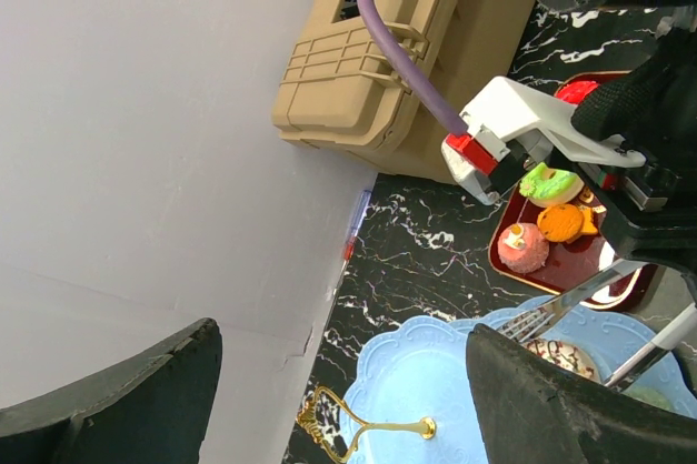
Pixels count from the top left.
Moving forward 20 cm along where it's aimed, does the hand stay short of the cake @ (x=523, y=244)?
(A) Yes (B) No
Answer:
A
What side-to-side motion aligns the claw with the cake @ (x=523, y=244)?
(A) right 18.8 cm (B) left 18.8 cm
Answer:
A
